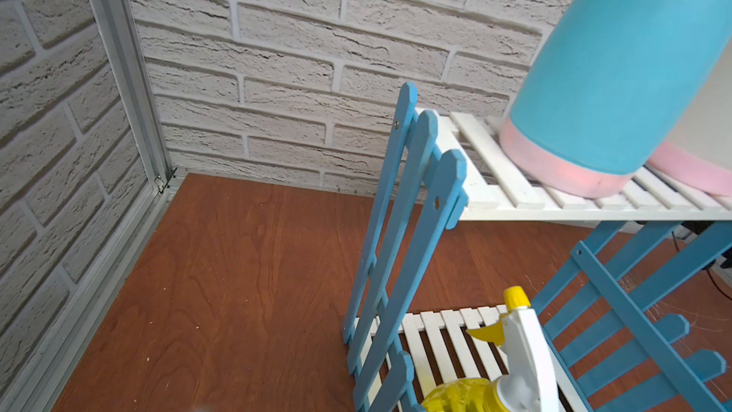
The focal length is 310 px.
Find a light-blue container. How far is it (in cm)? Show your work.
Position in the image: (641, 34)
Endpoints: (563, 16), (694, 95)
Size in pixels = √((694 − 563)² + (95 − 16)²) = 153 px
Physical size ≈ 7.2 cm
Distance from the camera = focal length × physical size ÷ size in pixels = 310 × 7.2 ÷ 153 = 14.6 cm
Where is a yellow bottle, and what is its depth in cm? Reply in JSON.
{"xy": [473, 408], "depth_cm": 25.1}
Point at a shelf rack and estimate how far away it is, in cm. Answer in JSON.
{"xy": [476, 188], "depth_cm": 17.0}
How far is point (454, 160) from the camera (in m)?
0.151
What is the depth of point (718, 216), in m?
0.226
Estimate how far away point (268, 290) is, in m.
0.435
